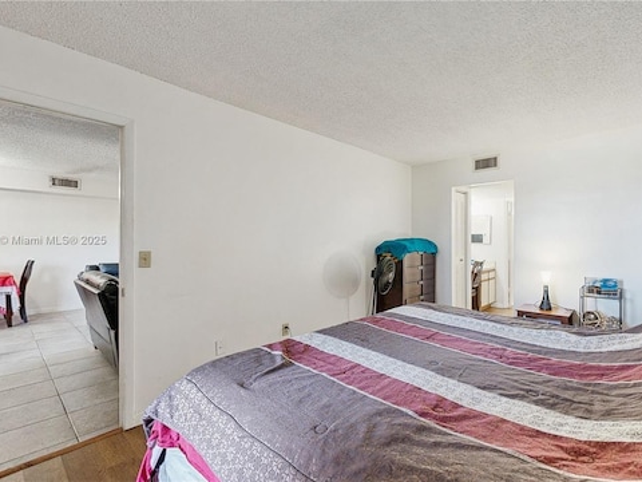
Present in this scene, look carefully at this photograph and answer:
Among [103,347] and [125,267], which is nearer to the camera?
[125,267]

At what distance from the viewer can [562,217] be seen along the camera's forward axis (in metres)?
3.26

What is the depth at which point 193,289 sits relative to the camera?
2661 mm

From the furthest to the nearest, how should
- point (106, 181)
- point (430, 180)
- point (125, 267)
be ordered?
point (106, 181)
point (430, 180)
point (125, 267)

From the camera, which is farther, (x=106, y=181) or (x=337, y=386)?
(x=106, y=181)

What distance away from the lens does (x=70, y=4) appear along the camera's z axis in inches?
69.7

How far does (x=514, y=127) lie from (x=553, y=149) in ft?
2.57

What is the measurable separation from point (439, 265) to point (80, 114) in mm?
3987

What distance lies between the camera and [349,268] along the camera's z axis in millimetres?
3915

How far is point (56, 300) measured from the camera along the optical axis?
6.41 meters

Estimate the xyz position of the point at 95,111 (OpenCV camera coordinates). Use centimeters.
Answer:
(-139, -81, 226)

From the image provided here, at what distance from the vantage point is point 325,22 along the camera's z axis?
170 cm

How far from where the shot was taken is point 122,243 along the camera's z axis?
2.40 metres

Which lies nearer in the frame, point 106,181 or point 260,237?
point 260,237

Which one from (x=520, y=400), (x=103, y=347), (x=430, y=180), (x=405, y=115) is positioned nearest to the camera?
(x=520, y=400)

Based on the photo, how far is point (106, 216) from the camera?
684cm

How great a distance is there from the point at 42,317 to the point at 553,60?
7388 millimetres

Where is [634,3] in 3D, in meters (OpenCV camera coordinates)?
(1.47, -1.11, 1.35)

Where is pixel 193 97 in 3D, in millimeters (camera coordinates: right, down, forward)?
(-951, -1101, 2654)

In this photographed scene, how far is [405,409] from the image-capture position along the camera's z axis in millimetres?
978

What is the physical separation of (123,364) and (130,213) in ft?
3.31

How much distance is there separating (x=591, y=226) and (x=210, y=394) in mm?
3764

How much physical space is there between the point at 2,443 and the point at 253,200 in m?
2.20
